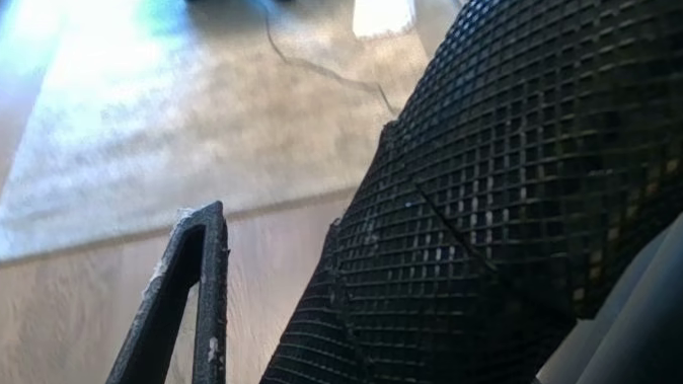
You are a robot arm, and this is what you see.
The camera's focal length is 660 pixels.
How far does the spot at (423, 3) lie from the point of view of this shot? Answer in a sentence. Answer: From the lens, the spot at (423, 3) is about 2520 mm away.
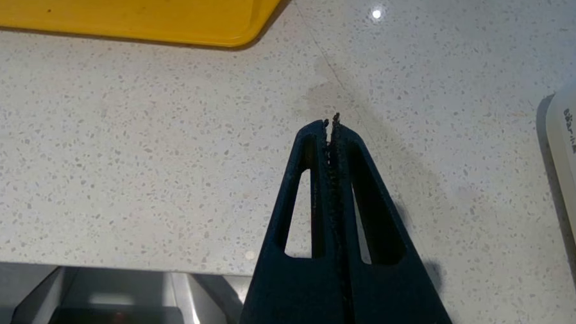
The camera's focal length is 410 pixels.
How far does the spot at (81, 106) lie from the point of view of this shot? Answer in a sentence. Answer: From the lens, the spot at (81, 106) is about 330 mm away.
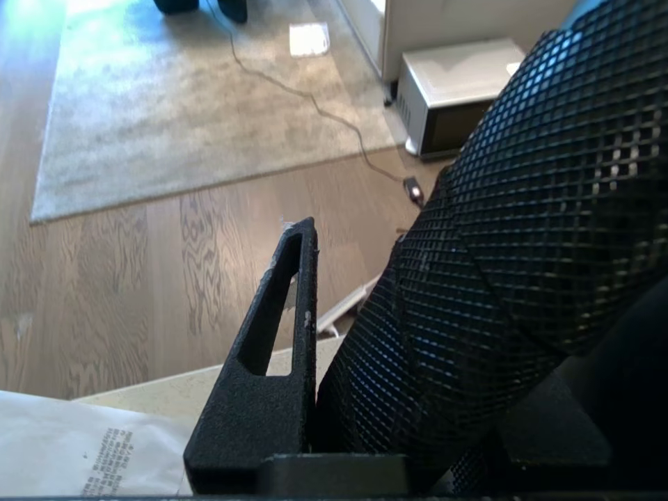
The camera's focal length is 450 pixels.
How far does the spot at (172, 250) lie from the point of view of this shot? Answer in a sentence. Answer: From the lens, the spot at (172, 250) is about 1735 mm away.
